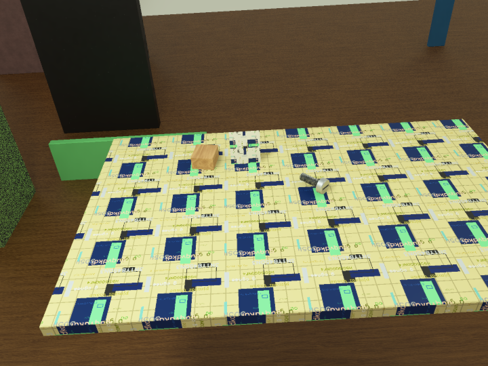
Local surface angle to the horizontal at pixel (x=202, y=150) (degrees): 0
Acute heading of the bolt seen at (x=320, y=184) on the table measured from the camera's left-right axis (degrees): 43
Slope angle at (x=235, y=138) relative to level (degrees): 90
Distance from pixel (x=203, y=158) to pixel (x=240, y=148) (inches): 4.0
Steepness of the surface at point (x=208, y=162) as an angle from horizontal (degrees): 88
